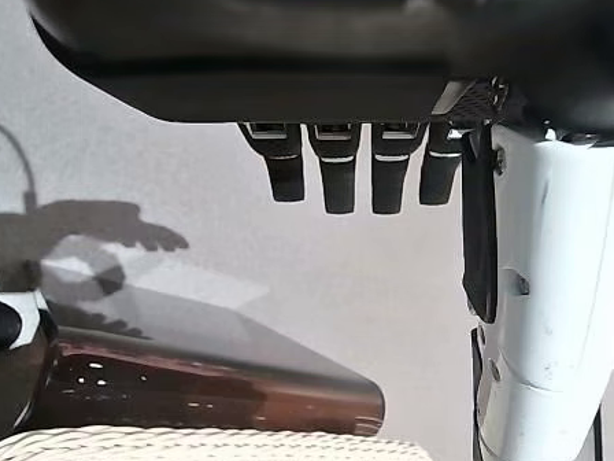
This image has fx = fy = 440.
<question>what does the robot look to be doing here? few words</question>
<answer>reaching over a surface, possibly to grasp something</answer>
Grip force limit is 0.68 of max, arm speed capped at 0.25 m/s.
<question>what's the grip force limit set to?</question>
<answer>The grip force limit is 0.68 of max.</answer>
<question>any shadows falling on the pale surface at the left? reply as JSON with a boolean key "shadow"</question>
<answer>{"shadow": true}</answer>
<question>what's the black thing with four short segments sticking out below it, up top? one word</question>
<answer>hand</answer>
<question>What's the distance from my viewpoint to the spot at (217, 386) (mm)? Use a full sentence.</question>
<answer>From the viewpoint of this photo, the spot at (217, 386) is 315 millimeters away.</answer>
